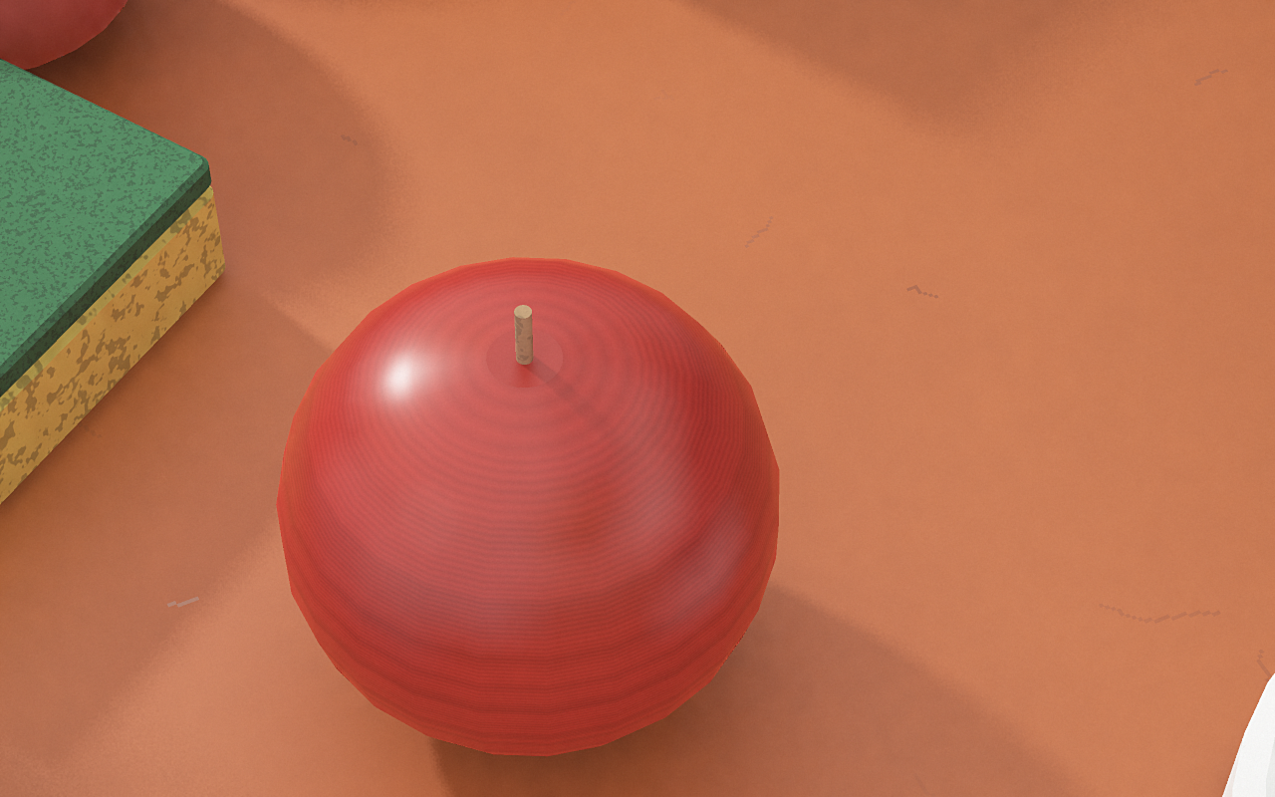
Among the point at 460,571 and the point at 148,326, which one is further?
the point at 148,326

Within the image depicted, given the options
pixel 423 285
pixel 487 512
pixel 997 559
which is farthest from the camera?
pixel 997 559

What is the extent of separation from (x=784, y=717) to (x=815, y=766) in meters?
0.010

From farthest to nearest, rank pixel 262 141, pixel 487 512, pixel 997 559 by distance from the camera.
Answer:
pixel 262 141
pixel 997 559
pixel 487 512

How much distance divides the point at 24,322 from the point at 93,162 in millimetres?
37

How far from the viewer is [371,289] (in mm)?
489

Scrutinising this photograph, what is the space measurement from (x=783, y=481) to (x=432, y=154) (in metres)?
0.100

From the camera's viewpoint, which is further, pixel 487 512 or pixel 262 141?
pixel 262 141

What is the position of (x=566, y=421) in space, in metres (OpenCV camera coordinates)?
(-0.010, 0.003, 0.381)

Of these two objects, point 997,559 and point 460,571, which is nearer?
point 460,571

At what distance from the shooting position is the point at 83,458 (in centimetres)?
46.4

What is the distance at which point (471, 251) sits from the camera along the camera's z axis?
0.495 meters

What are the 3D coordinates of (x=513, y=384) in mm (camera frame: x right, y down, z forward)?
(-18, -2, 384)

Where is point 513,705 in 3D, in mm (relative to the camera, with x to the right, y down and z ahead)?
(-18, 44, 388)

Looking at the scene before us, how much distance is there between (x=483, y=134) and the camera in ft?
1.685

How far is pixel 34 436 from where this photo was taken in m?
0.455

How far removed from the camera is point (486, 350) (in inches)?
15.26

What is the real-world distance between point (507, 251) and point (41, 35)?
0.311 feet

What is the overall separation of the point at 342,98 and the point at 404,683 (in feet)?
0.539

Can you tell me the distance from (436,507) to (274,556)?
8.1cm

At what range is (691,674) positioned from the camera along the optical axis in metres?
0.398

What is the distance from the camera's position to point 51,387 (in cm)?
45.3

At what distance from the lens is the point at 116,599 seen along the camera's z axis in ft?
1.462
